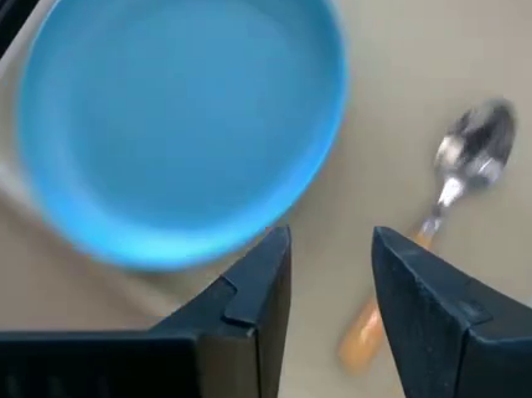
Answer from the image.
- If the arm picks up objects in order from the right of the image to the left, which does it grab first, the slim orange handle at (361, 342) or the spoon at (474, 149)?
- the spoon
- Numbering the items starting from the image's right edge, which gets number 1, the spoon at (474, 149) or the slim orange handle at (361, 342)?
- the spoon
